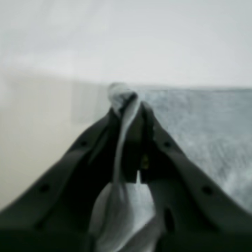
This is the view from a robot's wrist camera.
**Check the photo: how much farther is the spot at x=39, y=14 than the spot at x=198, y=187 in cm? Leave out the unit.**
9.2

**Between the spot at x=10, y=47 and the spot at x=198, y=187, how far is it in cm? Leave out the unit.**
16.2

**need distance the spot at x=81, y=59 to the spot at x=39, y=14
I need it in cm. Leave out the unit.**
5.3

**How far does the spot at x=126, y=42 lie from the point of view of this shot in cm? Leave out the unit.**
15.8

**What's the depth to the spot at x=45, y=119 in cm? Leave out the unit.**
13.4

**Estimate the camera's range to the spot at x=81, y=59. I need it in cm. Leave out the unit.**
14.9

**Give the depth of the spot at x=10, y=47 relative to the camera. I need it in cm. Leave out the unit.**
14.6

